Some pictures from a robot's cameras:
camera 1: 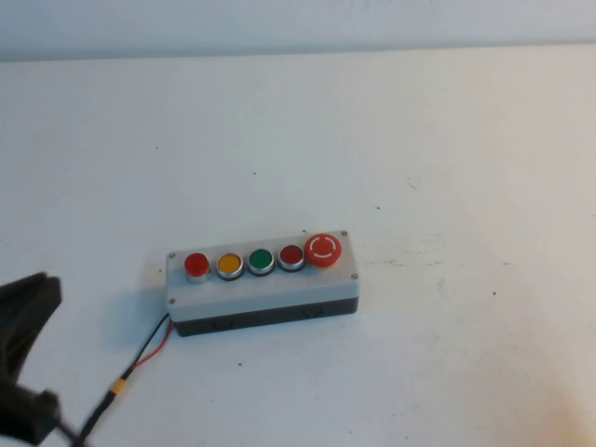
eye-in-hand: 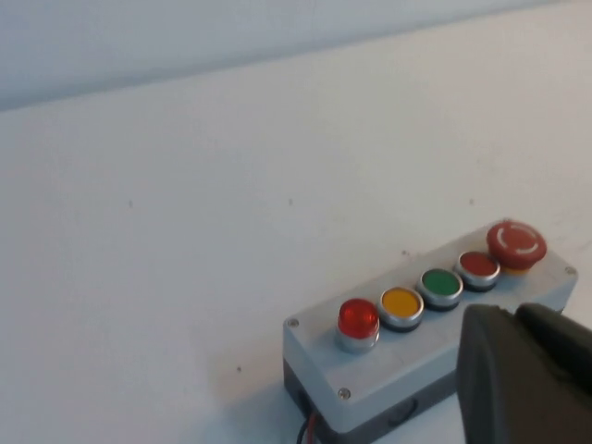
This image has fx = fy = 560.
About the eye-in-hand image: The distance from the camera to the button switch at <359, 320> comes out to 0.311 m.
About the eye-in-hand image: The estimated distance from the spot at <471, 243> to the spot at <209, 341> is 0.203 m.
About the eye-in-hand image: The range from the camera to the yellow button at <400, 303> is 0.327 m.
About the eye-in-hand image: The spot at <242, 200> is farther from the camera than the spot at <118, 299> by 0.082 m.
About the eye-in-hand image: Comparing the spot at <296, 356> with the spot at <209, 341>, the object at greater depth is the spot at <209, 341>.
